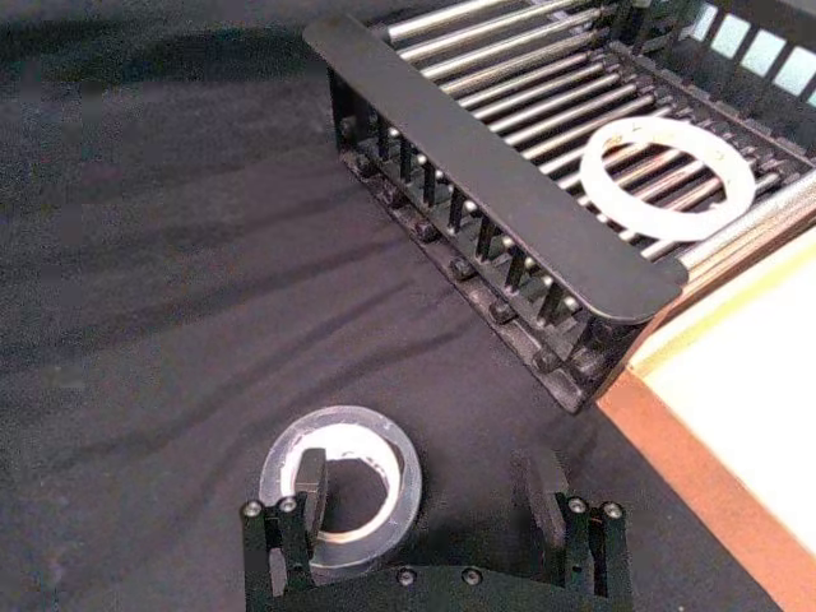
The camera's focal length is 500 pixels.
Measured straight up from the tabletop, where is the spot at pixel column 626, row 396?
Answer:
22 millimeters
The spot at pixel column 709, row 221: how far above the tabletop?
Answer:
22 millimeters
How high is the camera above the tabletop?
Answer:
212 millimeters
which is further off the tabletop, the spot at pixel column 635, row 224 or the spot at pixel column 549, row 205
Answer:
the spot at pixel column 549, row 205
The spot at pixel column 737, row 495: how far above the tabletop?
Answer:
30 millimeters
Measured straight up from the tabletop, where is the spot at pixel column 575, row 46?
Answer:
22 millimeters
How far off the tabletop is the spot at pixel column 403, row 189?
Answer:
17 millimeters
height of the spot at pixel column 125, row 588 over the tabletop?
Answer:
0 millimeters
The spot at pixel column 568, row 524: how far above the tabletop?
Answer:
64 millimeters
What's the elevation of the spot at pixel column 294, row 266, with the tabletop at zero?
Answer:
0 millimeters
